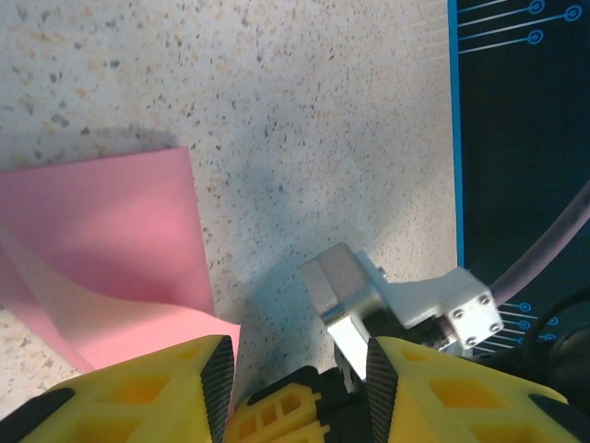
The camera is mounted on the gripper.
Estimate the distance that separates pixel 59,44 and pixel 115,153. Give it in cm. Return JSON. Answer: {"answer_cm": 3.6}
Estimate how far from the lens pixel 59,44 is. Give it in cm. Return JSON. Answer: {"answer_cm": 11.0}
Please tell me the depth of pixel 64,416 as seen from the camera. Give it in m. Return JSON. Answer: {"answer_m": 0.055}
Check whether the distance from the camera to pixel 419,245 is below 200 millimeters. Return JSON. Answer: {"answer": false}
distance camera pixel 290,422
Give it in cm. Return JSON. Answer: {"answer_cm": 15.7}
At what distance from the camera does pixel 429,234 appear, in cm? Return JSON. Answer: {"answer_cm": 43.6}
